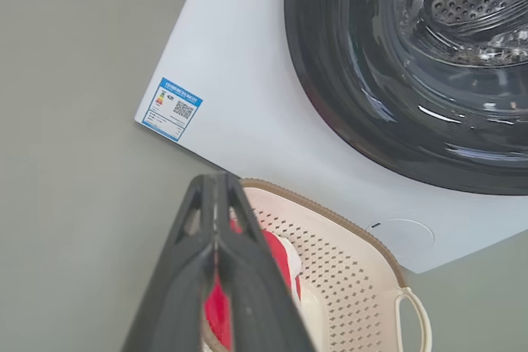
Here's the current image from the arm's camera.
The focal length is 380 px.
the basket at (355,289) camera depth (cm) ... 53.7
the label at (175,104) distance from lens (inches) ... 23.1
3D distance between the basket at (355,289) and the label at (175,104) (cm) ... 37.4
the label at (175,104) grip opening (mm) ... 67
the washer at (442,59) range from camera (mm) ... 443
